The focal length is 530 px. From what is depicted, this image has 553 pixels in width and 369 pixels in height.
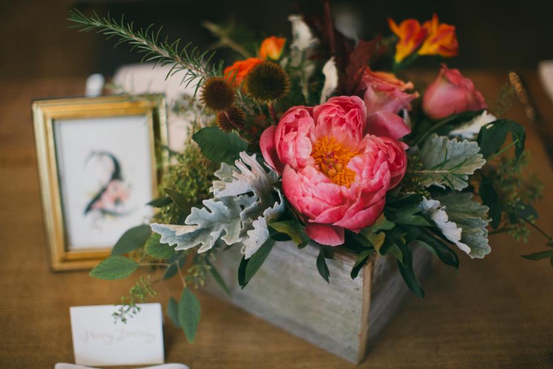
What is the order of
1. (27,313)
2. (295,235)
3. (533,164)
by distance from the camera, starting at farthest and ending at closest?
(533,164) > (27,313) > (295,235)

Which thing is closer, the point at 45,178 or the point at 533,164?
the point at 45,178

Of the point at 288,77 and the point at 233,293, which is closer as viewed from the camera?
the point at 288,77

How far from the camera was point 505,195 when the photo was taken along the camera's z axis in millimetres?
721

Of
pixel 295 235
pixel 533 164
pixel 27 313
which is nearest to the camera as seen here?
pixel 295 235

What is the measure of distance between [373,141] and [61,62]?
7.35 ft

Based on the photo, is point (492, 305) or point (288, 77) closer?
point (288, 77)

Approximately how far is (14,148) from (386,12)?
2.13 meters

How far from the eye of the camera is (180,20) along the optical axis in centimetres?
255

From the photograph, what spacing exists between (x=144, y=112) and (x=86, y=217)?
0.19 metres

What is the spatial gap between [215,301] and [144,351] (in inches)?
5.3

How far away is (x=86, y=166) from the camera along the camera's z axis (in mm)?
840

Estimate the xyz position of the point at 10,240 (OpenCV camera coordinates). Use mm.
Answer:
(-452, 95, 904)

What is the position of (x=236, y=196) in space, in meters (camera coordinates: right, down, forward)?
(-0.05, 0.01, 0.62)

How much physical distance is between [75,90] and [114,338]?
0.70 m

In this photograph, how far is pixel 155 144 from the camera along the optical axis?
2.73 ft

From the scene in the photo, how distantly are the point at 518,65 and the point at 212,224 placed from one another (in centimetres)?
226

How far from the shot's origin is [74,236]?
33.3 inches

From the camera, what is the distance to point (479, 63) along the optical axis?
247 centimetres

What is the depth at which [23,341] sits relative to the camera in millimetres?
747

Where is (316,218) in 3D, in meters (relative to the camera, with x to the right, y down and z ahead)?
(0.04, 0.04, 0.56)

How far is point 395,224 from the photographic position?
61cm

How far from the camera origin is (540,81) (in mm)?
1248
